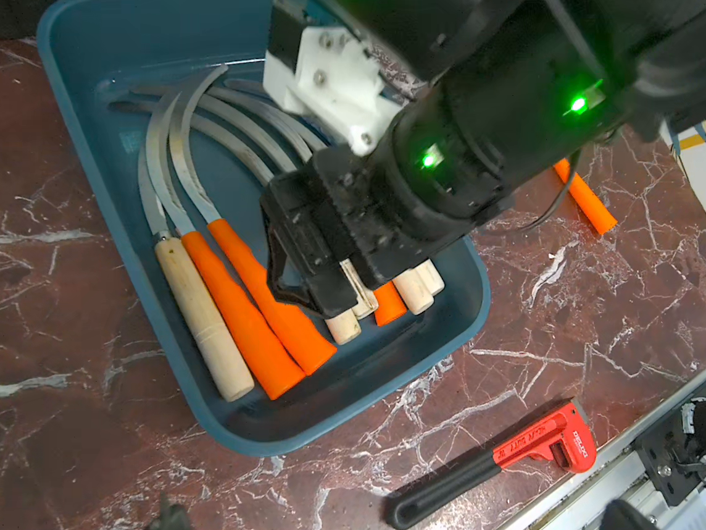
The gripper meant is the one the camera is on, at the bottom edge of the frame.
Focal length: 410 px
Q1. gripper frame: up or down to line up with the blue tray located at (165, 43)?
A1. up

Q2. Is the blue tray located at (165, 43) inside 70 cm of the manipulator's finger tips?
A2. yes

